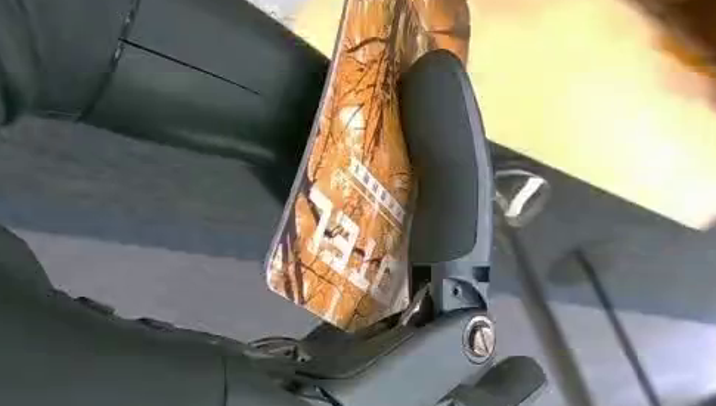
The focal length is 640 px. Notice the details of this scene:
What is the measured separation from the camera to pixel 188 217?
159.8cm

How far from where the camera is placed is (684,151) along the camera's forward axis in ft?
1.502

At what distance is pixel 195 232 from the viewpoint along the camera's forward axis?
65.01 inches

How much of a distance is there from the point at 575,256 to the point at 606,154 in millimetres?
1863

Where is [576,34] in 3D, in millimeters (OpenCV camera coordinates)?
(120, -92, 343)

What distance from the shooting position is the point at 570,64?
360mm

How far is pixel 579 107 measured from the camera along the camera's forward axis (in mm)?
391

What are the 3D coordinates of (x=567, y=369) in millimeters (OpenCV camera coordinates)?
(502, 400, 1478)

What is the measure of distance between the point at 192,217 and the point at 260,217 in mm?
165

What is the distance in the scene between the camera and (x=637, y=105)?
15.82 inches

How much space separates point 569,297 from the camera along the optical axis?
2.423 meters

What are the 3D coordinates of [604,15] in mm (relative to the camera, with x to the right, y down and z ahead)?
(134, -101, 336)

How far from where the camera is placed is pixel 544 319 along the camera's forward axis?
61.71 inches

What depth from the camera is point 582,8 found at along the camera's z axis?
0.329 metres
